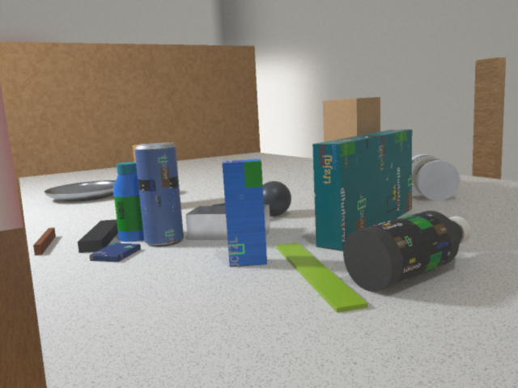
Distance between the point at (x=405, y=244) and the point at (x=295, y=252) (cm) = 15.4 cm
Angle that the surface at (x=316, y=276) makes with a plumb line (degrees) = 90 deg
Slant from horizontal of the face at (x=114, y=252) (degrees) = 1 deg
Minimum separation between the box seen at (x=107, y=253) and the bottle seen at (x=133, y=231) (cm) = 2.9 cm
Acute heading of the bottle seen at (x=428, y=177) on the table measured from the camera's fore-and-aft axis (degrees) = 7 deg
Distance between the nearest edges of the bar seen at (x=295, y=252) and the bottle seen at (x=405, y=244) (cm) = 0.9 cm
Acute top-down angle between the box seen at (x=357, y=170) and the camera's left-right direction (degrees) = 53 deg
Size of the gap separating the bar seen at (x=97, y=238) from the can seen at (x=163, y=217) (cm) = 5.1 cm
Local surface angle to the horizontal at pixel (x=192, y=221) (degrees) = 90 deg
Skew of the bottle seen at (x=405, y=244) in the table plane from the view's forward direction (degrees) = 56 deg
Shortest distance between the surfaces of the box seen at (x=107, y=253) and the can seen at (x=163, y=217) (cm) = 1.3 cm
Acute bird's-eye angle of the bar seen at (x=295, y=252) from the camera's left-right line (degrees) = 77 deg
